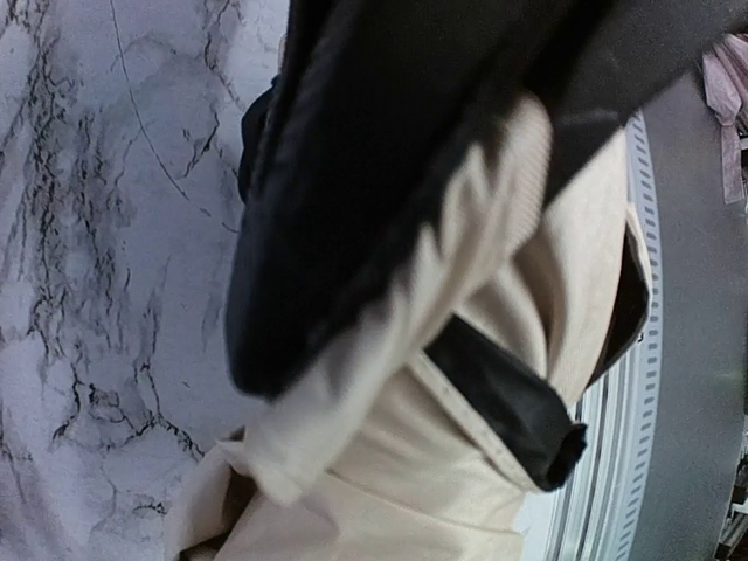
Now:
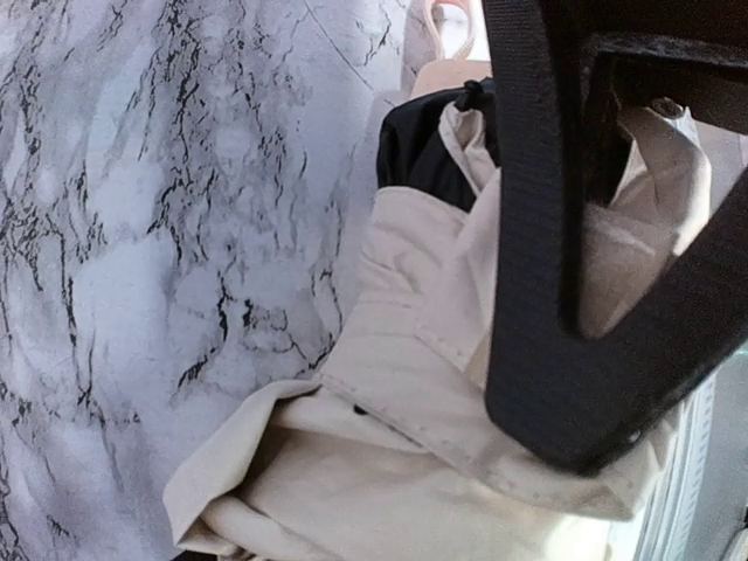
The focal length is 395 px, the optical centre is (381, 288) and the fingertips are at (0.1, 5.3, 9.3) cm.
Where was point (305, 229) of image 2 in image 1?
[129, 332]
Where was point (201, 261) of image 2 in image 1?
[60, 355]
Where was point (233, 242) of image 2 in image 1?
[79, 342]
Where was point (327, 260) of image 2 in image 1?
[146, 355]
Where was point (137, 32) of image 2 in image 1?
[13, 169]
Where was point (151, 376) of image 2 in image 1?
[36, 431]
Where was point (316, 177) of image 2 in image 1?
[136, 289]
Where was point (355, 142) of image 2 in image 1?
[170, 254]
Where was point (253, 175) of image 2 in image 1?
[91, 291]
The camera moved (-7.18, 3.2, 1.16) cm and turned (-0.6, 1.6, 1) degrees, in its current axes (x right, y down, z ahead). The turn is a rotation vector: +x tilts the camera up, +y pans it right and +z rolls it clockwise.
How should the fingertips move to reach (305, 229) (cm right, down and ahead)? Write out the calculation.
Match in image 1: (129, 332)
Lens distortion: too large to triangulate
Depth ≈ 10.6 cm
Right of the camera = (x - centre x) × depth / focal length = (305 - 381) × 10.6 / 395 = -2.0 cm
Down from the camera = (y - centre y) × depth / focal length = (229 - 288) × 10.6 / 395 = -1.6 cm
From the fingertips = (right, down, depth) - fingertips = (-2.0, -1.6, 10.6) - (0.1, 5.3, 9.3) = (-2.1, -6.9, 1.3) cm
Is that point where the fingertips would close? no
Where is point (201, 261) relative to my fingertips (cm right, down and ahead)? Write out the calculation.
Match in image 1: (60, 355)
Lens distortion: too large to triangulate
Depth ≈ 9.3 cm
Right of the camera ≈ -4.6 cm
Down from the camera ≈ -0.7 cm
From the fingertips = (right, down, depth) - fingertips = (-4.6, -0.7, 9.3) - (0.1, 5.3, 9.3) = (-4.7, -6.0, 0.0) cm
Is that point where the fingertips would close? no
